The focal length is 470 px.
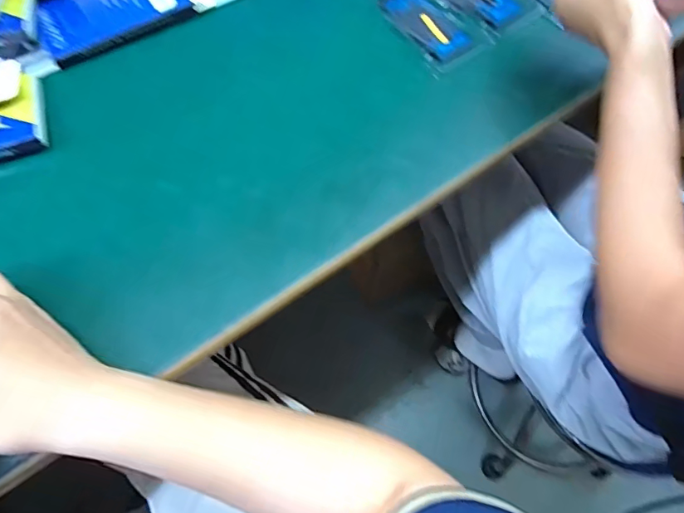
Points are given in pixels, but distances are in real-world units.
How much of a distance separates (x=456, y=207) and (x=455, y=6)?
0.277m

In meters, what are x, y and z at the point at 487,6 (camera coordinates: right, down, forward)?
(0.154, -0.263, 0.462)

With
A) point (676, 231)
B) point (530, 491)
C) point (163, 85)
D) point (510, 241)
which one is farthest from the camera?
point (530, 491)

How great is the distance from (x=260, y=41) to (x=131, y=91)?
129mm

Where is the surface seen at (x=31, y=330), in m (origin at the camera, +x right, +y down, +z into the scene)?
(-0.179, 0.042, 0.284)

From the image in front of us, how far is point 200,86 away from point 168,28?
71mm

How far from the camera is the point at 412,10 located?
0.452 m

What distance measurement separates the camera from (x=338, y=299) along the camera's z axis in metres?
0.978

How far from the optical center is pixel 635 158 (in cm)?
32.0

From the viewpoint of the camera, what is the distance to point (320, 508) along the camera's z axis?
0.318 metres

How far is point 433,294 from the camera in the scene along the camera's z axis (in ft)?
3.143

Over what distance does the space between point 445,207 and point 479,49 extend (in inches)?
10.31

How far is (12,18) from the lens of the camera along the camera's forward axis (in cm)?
41.6

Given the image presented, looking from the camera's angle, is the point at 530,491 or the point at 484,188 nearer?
the point at 484,188

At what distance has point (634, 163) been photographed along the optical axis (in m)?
0.321

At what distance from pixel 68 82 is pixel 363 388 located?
765mm

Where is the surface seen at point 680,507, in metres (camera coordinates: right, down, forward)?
(0.386, 0.284, 0.538)

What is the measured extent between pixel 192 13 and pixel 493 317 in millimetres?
498

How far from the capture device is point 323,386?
3.214 ft

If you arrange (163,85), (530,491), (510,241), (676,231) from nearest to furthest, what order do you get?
(676,231), (163,85), (510,241), (530,491)

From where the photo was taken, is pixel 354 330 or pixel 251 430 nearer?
pixel 251 430

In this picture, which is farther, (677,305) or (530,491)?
(530,491)

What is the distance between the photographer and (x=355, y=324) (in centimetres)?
98.5
